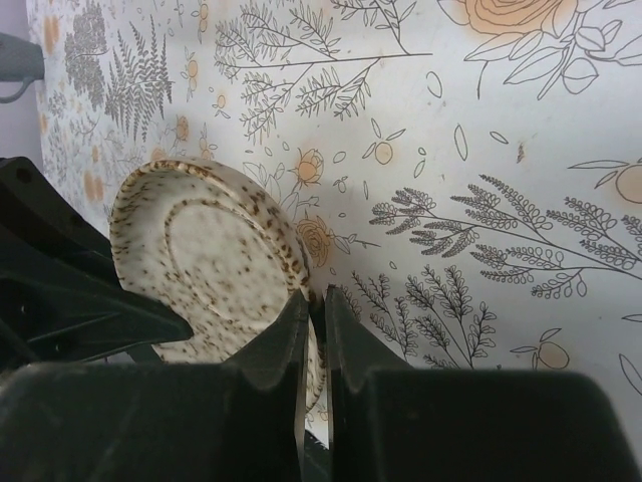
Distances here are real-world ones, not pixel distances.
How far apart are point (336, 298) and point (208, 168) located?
0.200 ft

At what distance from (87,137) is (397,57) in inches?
17.02

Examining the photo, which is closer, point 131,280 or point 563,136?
point 563,136

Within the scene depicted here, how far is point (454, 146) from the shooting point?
145 millimetres

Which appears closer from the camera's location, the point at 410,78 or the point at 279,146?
the point at 410,78

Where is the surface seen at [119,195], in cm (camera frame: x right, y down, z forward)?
(-7.9, -2.0, 15.3)

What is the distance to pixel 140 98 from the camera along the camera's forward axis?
0.335m

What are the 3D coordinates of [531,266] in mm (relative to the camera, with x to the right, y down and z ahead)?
(71, 7, 133)

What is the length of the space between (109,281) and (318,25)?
166 mm

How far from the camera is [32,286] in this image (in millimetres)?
185

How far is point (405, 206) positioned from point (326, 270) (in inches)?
2.31

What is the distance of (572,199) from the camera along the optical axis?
4.77 inches

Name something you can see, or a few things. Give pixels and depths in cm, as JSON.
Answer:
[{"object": "plate", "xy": [202, 261], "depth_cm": 17.8}]

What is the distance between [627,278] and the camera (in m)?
0.114

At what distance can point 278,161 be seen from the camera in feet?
0.717

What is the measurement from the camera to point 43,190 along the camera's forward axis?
0.203 metres

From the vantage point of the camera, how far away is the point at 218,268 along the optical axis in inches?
6.94

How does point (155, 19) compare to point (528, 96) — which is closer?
point (528, 96)
